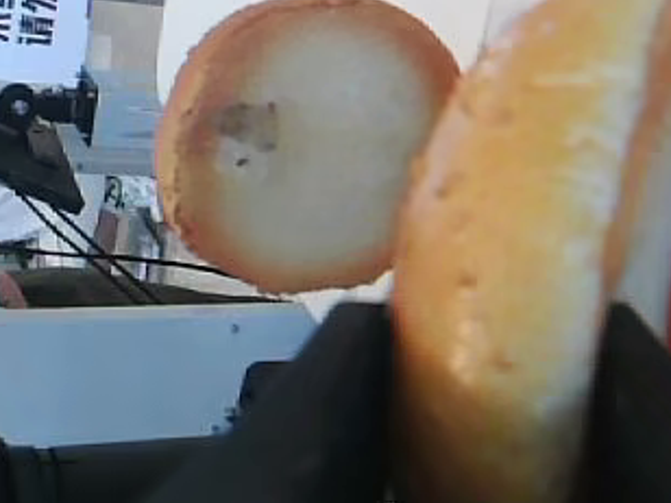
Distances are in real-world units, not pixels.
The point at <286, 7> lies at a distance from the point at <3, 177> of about 83.8 cm.
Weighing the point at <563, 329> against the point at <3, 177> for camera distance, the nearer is the point at <563, 329>.
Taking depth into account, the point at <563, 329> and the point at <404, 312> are 1.8 cm apart.
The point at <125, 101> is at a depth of 117.6 cm.
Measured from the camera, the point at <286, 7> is 30.1 cm away.
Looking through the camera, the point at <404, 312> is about 10.9 cm away.
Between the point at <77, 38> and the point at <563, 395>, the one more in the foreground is the point at <563, 395>.
